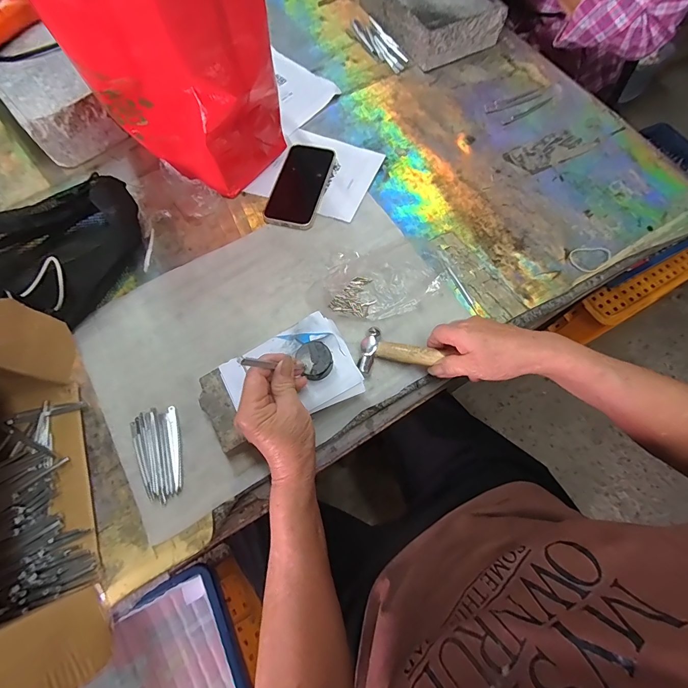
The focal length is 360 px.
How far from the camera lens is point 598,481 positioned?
2.838 feet

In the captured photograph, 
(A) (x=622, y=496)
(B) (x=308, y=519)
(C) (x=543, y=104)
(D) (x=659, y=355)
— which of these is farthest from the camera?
(D) (x=659, y=355)

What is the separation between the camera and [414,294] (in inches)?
18.35

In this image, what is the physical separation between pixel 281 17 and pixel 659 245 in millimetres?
742

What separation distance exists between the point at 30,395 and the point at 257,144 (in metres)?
0.429

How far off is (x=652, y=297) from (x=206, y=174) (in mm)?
899

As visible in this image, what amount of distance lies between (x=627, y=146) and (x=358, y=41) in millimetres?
478

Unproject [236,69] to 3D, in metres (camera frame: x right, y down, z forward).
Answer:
(-0.122, -0.310, 0.408)

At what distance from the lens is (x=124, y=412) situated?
1.382ft

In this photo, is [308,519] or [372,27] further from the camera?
[372,27]

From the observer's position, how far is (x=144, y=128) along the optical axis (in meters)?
0.466

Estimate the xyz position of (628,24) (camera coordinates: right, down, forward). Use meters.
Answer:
(0.451, -0.506, 0.573)

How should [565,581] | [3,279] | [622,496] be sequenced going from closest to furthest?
1. [565,581]
2. [3,279]
3. [622,496]

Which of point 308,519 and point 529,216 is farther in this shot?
point 529,216

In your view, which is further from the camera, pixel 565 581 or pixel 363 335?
pixel 363 335

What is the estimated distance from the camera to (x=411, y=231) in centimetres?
50.7

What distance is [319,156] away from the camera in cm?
54.7

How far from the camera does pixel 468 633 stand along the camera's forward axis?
24.4 cm

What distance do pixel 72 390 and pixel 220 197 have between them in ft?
1.040

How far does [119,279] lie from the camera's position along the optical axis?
1.583ft

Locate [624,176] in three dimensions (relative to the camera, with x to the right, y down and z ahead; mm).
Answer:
(410, -245, 528)

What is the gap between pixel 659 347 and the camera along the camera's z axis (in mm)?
961

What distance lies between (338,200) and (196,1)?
0.835 feet
